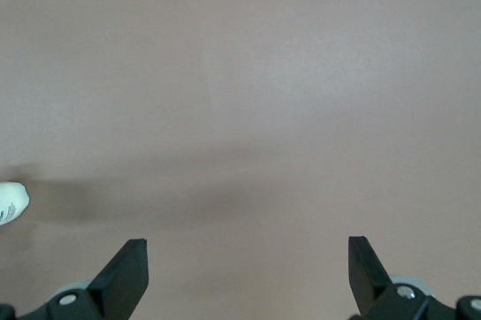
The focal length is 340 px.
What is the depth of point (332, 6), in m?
0.608
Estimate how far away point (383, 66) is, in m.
0.614
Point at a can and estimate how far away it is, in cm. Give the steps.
Pixel: (3, 203)
Endpoints: (7, 181), (7, 223)
Span in the image = 223 - 181 = 42 px
Physical span: about 7.0 cm
Distance from the camera = focal length * physical span / span in the image = 340 * 7.0 / 42 = 56.7 cm
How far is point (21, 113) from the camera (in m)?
0.620
